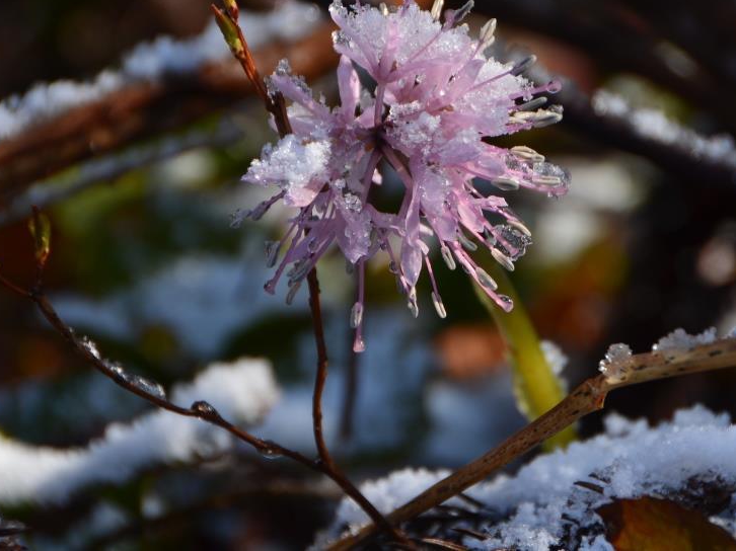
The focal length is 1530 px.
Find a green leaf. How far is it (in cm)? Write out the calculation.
Pixel: (525, 355)
Edges: (486, 257), (560, 447)
Span in the image = √((560 - 486)² + (447 - 257)²) = 204 px
Real span ≈ 2.8 cm
Distance from the camera = focal length × real span / span in the image = 1530 × 2.8 / 204 = 21.0 cm
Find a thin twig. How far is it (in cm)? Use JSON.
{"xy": [179, 409], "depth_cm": 17.2}
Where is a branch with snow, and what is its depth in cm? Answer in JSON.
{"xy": [731, 163], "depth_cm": 23.5}
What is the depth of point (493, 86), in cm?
17.7
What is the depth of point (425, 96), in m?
0.18
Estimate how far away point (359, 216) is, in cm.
17.3
